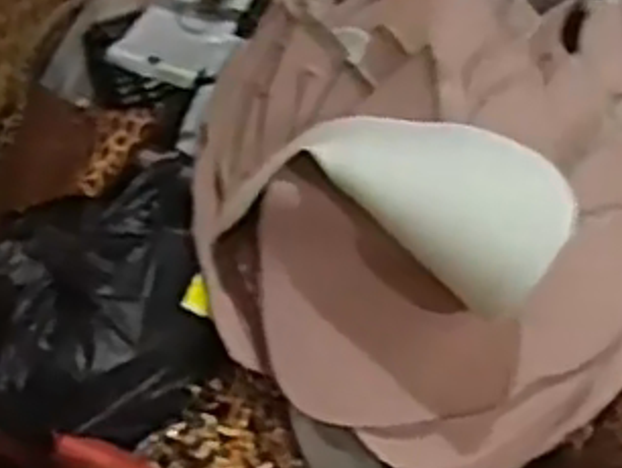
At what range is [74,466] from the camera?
1.626 ft

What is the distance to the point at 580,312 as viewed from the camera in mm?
490

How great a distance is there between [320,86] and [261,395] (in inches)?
5.77

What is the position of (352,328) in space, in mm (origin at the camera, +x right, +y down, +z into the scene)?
(18, 40, 490)

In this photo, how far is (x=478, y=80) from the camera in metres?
0.51

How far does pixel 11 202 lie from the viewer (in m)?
0.60

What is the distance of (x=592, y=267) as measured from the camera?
49.5 cm

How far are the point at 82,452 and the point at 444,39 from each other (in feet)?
0.80

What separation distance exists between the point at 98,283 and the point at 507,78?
20.5 centimetres

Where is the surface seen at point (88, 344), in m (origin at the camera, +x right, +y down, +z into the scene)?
(-0.096, 0.048, 0.490)

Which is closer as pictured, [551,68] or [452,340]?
[452,340]

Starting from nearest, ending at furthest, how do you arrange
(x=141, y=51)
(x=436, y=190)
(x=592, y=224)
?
(x=436, y=190) → (x=592, y=224) → (x=141, y=51)

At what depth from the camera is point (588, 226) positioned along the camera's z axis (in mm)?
498

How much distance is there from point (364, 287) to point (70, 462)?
151mm

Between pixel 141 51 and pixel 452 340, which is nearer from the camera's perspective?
pixel 452 340

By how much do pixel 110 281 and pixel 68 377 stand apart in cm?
4.6

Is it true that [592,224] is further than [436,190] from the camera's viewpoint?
Yes

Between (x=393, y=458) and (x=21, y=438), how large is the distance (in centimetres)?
16.9

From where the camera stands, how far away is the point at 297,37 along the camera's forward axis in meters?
0.53

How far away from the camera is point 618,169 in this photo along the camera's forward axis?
0.51 m

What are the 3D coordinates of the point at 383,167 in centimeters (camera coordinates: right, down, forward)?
(2.9, -2.6, 45.5)

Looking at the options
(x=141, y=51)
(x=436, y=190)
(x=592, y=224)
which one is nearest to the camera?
(x=436, y=190)

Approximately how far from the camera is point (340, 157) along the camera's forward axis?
45.8 cm
